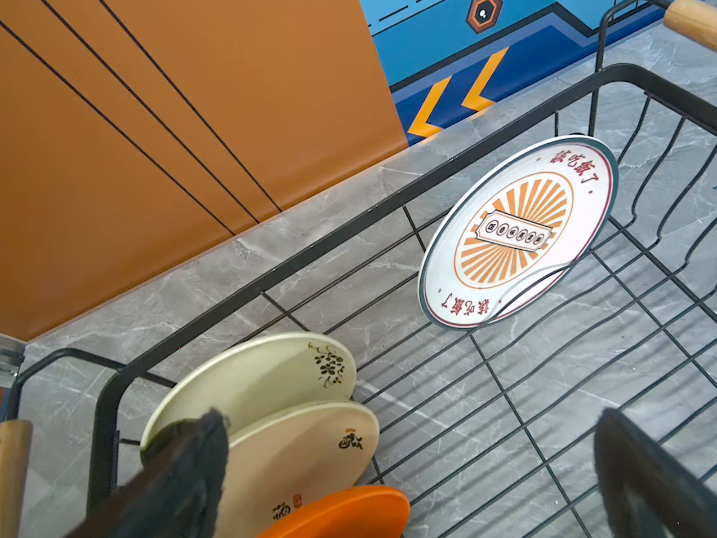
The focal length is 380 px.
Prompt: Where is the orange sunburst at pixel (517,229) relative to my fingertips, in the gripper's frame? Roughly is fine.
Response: It's 0.09 metres right, 0.06 metres down and 0.20 metres forward in the gripper's frame.

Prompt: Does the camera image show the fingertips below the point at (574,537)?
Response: No.

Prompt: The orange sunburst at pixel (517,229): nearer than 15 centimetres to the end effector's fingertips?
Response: No

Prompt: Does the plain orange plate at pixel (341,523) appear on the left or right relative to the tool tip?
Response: The answer is left.

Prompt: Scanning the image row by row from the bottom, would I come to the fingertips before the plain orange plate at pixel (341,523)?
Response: No.

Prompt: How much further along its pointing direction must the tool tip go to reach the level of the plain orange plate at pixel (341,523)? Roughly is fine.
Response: 0.06 metres in the pointing direction.

